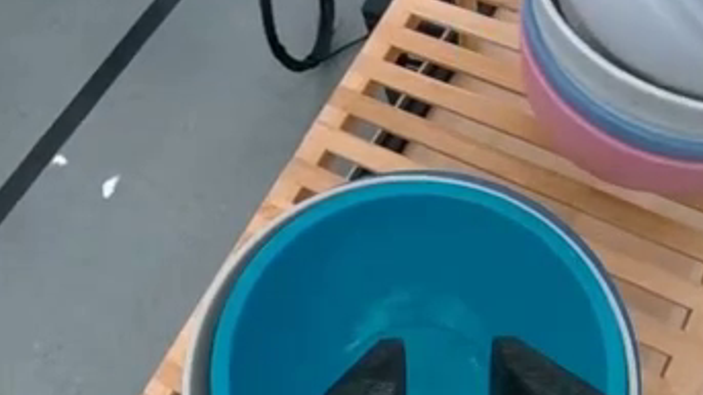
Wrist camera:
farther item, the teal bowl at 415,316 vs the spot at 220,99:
spot at 220,99
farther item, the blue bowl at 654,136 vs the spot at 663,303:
spot at 663,303
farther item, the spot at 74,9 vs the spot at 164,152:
spot at 74,9
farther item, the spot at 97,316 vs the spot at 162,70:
spot at 162,70
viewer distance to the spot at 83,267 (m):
1.58
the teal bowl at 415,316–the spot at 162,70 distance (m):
1.61
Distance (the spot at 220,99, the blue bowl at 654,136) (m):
1.51
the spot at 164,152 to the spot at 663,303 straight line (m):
1.48
